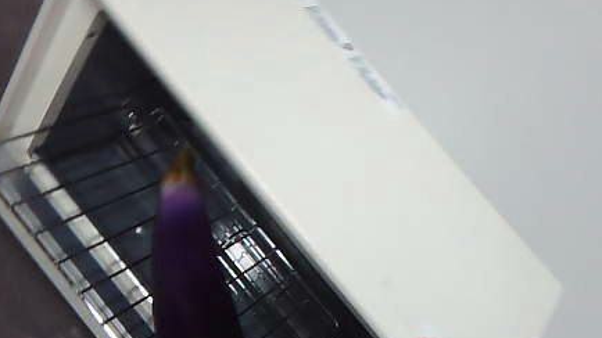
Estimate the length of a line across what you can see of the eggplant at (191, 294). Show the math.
Actual size: about 4.5 cm
Edges: (152, 306), (226, 284)
Size in pixels = sqrt((226 - 152)^2 + (306 - 284)^2) = 77 px
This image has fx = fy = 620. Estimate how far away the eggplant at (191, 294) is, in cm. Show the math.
Distance from the camera = focal length * actual size / size in pixels = 620 * 4.5 / 77 = 36.2 cm
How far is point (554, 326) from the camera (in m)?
0.782
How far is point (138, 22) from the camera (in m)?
0.355
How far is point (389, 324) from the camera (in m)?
0.329
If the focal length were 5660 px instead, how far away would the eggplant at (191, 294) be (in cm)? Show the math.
Distance from the camera = focal length * actual size / size in pixels = 5660 * 4.5 / 77 = 330.8 cm
